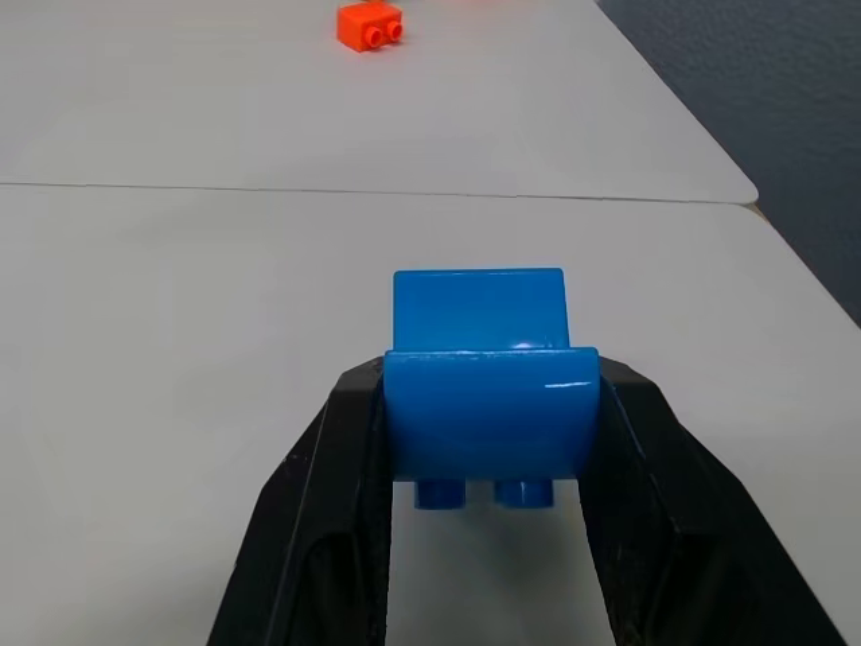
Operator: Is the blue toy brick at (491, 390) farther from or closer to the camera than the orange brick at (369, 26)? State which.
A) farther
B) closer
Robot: B
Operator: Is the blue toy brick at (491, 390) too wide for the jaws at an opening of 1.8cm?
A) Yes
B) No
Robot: A
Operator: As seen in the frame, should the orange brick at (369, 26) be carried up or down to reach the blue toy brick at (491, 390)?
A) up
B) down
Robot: B
